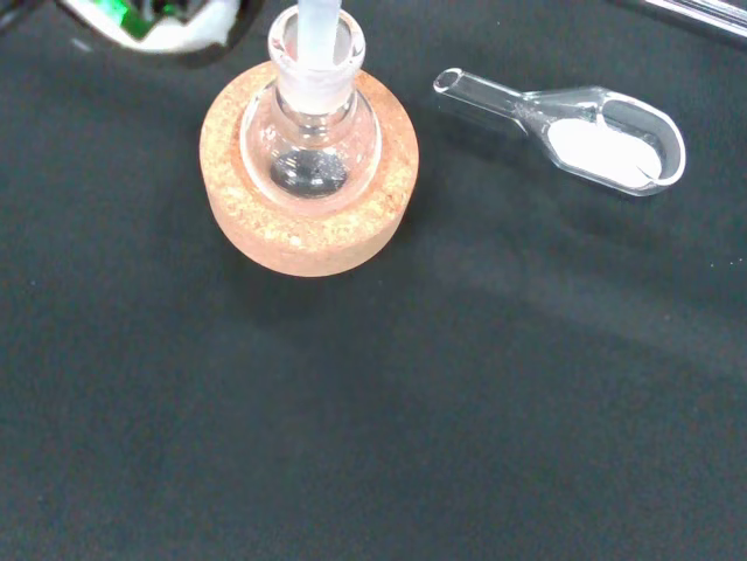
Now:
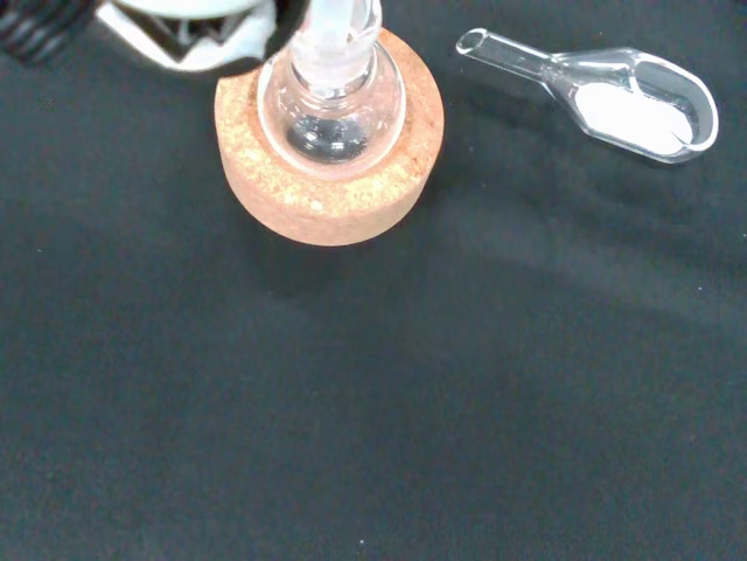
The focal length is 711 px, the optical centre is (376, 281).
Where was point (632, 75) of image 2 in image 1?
[599, 112]
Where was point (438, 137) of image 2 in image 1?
[412, 174]
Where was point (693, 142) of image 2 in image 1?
[661, 176]
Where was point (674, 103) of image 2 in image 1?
[642, 138]
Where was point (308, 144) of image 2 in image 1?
[289, 180]
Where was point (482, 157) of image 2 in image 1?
[459, 190]
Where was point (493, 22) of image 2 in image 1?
[468, 62]
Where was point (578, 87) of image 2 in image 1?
[550, 123]
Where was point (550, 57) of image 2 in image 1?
[522, 96]
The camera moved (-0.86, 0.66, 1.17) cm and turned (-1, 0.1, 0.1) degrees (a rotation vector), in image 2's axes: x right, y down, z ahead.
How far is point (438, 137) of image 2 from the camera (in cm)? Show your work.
Same point in image 1: (412, 174)
Lens distortion: small
Without the rotation = (412, 174) rotated by (1, -0.1, -0.1) degrees = (411, 161)
Shift in x = 411 - 438 = -27 px
Pixels from centre = 411 - 376 = 35 px
Depth = (focal length × move right - pixels from centre × move ahead) / shift = (711 × (-0.86) - 35 × 1.17) / (-27) = (-611.46 - 40.95) / (-27) = -652.41 / (-27) = 24.2 cm
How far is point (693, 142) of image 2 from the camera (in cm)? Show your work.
Same point in image 1: (661, 176)
Lens distortion: small
Without the rotation = (661, 176) rotated by (1, -0.1, -0.1) degrees = (660, 163)
Shift in x = 660 - 693 = -33 px
Pixels from centre = 660 - 376 = 284 px
Depth = (focal length × move right - pixels from centre × move ahead) / shift = (711 × (-0.86) - 284 × 1.17) / (-33) = (-611.46 - 332.28) / (-33) = -943.74 / (-33) = 28.6 cm
